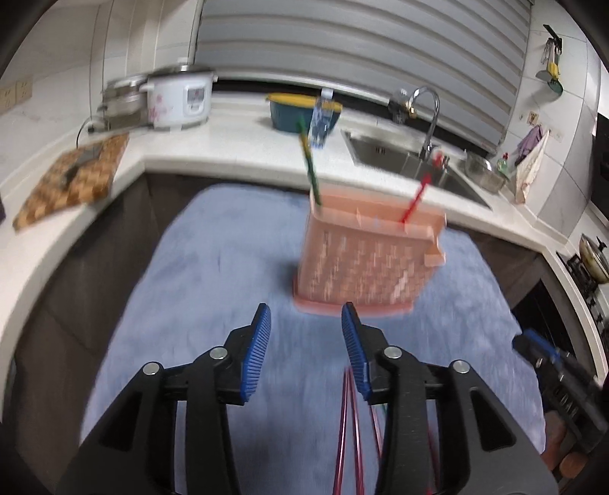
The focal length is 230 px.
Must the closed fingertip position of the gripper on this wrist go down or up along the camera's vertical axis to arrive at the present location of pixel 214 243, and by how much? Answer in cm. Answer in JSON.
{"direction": "up", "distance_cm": 4.0}

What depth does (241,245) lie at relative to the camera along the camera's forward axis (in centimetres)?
37.2

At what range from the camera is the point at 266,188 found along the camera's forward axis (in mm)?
527

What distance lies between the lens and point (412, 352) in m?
0.266

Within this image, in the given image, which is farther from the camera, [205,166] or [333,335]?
[205,166]

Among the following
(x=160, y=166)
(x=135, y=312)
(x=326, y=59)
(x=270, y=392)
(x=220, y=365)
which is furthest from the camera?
(x=326, y=59)

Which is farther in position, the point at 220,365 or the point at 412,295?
the point at 412,295

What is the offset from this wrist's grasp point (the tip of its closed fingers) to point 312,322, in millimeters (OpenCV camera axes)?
(10, 61, 157)

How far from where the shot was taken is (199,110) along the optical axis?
2.077ft

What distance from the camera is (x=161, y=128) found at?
2.025ft

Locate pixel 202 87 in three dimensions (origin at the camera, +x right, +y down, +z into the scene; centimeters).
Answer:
(-33.6, -52.1, 58.1)

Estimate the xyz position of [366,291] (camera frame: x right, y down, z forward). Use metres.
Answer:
(0.077, 0.055, 0.282)

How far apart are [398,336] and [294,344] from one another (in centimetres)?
14.3

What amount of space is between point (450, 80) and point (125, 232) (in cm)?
141.6

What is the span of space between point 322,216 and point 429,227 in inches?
6.81

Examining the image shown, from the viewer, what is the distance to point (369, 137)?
939 mm

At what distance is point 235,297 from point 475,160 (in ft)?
3.751

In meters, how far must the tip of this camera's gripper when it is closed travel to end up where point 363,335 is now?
0.048

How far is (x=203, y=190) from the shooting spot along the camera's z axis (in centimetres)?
54.4

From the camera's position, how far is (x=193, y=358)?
0.726ft

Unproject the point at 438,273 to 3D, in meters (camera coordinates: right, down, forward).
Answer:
(0.255, 0.051, 0.395)

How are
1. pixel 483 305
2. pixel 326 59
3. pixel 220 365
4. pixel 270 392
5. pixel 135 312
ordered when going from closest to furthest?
1. pixel 220 365
2. pixel 270 392
3. pixel 135 312
4. pixel 483 305
5. pixel 326 59

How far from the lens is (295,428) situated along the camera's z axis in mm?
185

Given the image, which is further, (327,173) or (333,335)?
(327,173)

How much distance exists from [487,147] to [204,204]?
4.709 ft

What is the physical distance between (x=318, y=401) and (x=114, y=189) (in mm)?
550

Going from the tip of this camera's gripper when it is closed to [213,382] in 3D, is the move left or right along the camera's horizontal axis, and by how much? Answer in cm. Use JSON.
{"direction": "left", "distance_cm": 2.8}
